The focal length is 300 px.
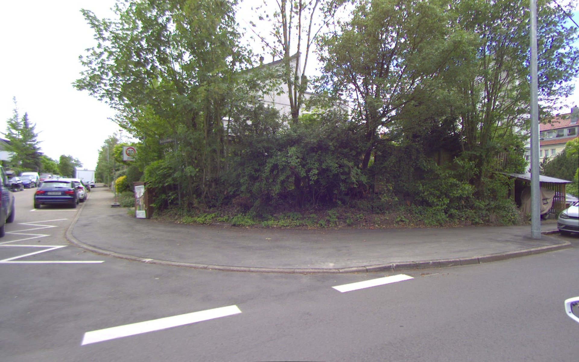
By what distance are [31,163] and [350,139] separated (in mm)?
70807

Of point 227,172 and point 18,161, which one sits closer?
point 227,172

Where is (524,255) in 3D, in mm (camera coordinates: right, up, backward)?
(5179, -1535, -6593)

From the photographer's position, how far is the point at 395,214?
402 inches

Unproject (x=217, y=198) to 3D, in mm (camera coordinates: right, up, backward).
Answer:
(-2587, -528, -10310)

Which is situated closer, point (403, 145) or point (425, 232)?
point (425, 232)

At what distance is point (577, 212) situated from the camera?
9.54m

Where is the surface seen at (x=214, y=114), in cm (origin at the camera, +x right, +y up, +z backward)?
(-290, 246, -1111)

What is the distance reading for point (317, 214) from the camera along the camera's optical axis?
992 centimetres

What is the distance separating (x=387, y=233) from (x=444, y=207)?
167 inches

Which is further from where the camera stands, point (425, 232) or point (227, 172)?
point (227, 172)

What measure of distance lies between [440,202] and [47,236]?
12368mm

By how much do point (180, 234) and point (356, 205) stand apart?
5972 mm

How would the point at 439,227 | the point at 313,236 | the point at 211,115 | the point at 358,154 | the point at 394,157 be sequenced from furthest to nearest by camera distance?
the point at 358,154
the point at 394,157
the point at 211,115
the point at 439,227
the point at 313,236

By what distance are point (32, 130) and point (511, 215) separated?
70.2 m

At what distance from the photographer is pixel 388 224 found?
983cm

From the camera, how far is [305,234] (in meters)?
8.01

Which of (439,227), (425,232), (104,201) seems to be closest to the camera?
(425,232)

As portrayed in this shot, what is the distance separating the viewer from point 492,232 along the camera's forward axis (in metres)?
9.25

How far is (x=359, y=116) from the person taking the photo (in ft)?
33.2

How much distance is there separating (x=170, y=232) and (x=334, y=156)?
535 centimetres

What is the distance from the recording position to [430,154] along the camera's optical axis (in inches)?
489

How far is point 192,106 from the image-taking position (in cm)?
805
